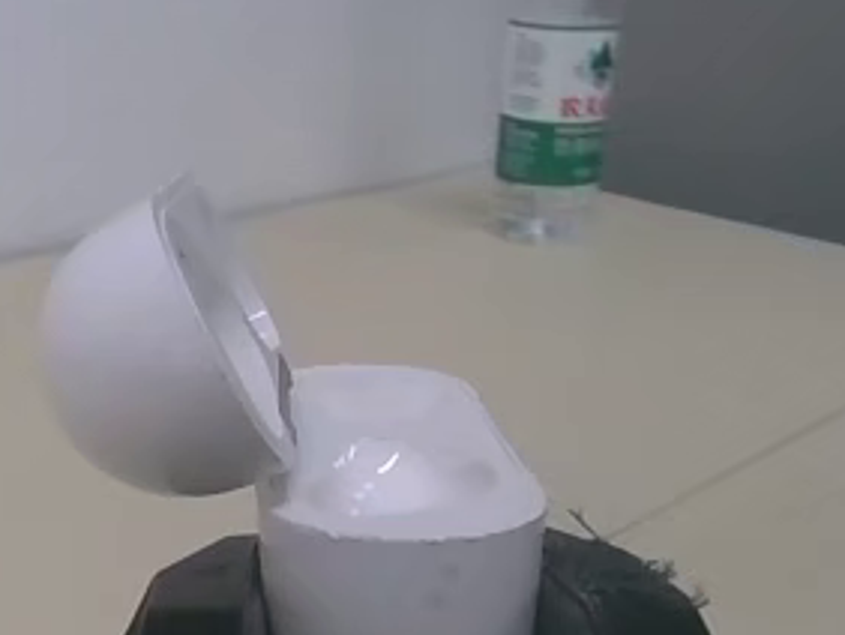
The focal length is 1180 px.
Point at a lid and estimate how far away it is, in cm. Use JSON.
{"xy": [166, 369], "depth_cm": 7.7}
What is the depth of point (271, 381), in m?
0.09
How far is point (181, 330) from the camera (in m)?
0.08
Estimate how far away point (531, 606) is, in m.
0.08
